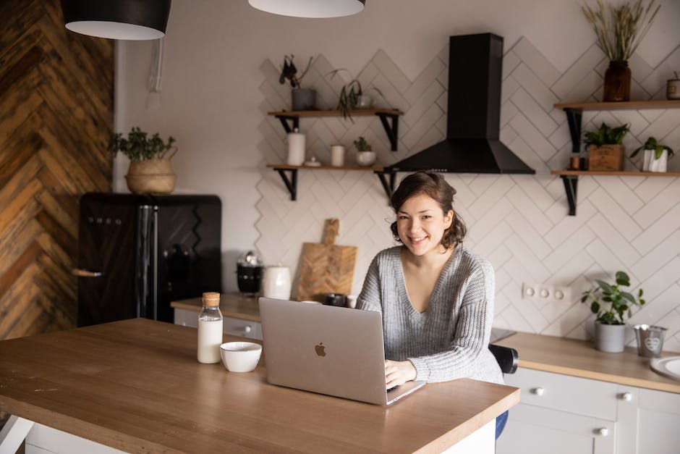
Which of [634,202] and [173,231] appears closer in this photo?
[634,202]

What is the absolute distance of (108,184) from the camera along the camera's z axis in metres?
5.01

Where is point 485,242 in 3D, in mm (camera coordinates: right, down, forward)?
(736, 77, 3609)

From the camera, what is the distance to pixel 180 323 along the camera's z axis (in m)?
4.10

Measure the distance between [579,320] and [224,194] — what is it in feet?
7.68

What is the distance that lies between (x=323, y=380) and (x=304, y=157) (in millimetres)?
2389

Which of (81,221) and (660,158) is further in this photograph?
(81,221)

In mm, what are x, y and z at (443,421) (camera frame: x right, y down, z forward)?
(247, 467, 1716)

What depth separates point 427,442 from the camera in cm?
157

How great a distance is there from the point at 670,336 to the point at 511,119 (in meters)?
1.23

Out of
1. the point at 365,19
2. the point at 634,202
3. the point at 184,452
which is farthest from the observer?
the point at 365,19

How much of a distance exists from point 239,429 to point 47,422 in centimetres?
50

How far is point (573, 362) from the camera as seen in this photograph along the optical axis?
2943mm

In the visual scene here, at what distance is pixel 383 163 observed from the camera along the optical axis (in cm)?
392

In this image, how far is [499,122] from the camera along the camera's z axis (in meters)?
3.50

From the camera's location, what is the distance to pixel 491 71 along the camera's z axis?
3.37 meters

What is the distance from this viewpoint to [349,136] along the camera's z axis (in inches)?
160

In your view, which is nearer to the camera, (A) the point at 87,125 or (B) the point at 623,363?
(B) the point at 623,363

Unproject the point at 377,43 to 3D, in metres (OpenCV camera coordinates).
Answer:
(0.20, -1.00, 3.92)

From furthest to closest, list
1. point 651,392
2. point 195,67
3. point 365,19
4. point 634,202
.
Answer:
point 195,67
point 365,19
point 634,202
point 651,392

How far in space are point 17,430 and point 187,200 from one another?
2456mm

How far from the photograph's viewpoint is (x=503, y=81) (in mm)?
3523

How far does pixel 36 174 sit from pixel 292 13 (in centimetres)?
303
